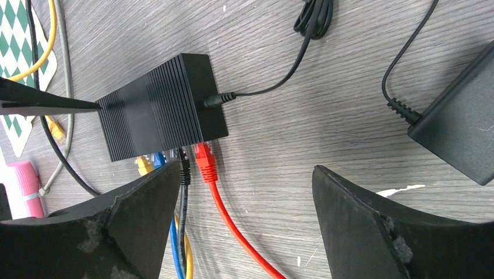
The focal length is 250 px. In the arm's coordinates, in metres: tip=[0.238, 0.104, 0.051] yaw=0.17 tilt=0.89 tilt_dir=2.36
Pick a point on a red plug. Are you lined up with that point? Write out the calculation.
Red plug: pixel (205, 160)
Going straight down, the gripper lands at: (276, 155)
Offset right in the image ≈ -0.050 m
Offset up in the image ≈ -0.008 m
Image right, in the arm's axes = (cos(yaw), sin(yaw)) = (cos(0.17), sin(0.17)) = (0.986, 0.169)
Image up, in the arm's axes = (-sin(yaw), cos(yaw)) = (-0.169, 0.986)
Move = offset right · image right + offset up · image up = -0.050 · (0.986, 0.169) + (-0.008) · (-0.169, 0.986) = (-0.048, -0.016) m
Target = tip + move = (0.238, 0.104) + (-0.048, -0.016) = (0.190, 0.088) m
Distance to move = √((-0.048)² + (-0.016)²) = 0.051 m
Lined up (within 0.02 m)? 0.051 ≥ 0.02, so no
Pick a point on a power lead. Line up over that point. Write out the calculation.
Power lead: pixel (218, 99)
Going straight down, the gripper lands at: (276, 155)
Offset right in the image ≈ -0.037 m
Offset up in the image ≈ 0.040 m
Image right, in the arm's axes = (cos(yaw), sin(yaw)) = (cos(0.17), sin(0.17)) = (0.986, 0.169)
Image up, in the arm's axes = (-sin(yaw), cos(yaw)) = (-0.169, 0.986)
Move = offset right · image right + offset up · image up = -0.037 · (0.986, 0.169) + 0.040 · (-0.169, 0.986) = (-0.043, 0.033) m
Target = tip + move = (0.238, 0.104) + (-0.043, 0.033) = (0.195, 0.137) m
Distance to move = √((-0.043)² + 0.033²) = 0.054 m
Lined up to begin with (within 0.02 m)? 0.054 ≥ 0.02, so no
